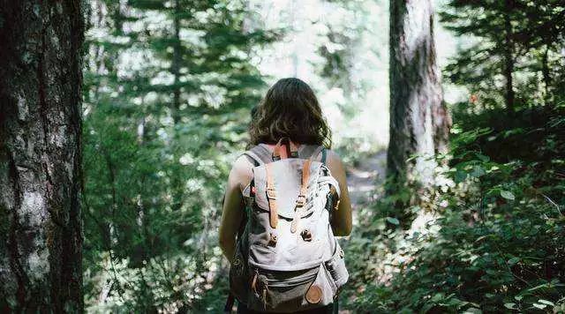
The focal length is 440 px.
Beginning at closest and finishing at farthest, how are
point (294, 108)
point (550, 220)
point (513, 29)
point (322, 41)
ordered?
1. point (294, 108)
2. point (550, 220)
3. point (513, 29)
4. point (322, 41)

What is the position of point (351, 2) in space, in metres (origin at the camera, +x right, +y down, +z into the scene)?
(2.35, -5.26, 14.83)

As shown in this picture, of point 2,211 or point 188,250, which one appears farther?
point 188,250

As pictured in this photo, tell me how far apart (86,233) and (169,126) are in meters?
3.71

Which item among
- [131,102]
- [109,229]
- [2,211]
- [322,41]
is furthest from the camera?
[322,41]

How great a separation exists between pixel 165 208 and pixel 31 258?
3.44m

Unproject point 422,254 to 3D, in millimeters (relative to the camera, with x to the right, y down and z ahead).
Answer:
(1389, 968, 4332)

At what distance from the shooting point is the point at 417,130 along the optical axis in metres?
5.67

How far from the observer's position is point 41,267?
1.99 metres

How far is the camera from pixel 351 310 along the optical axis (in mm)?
4895

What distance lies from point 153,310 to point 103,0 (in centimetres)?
585

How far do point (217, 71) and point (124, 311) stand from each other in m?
6.30

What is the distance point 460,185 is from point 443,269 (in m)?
1.60

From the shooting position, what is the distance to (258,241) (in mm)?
2154

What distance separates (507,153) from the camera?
5.63 meters

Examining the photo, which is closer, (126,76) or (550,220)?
(550,220)

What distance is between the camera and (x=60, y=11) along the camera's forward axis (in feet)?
6.64

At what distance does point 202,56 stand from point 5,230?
8193 millimetres

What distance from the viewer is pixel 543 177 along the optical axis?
13.8 feet

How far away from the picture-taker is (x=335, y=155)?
8.11ft

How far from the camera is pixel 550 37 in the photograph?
4789 mm

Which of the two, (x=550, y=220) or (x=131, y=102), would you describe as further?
(x=131, y=102)

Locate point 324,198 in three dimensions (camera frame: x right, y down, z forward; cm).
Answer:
(22, 22, 226)
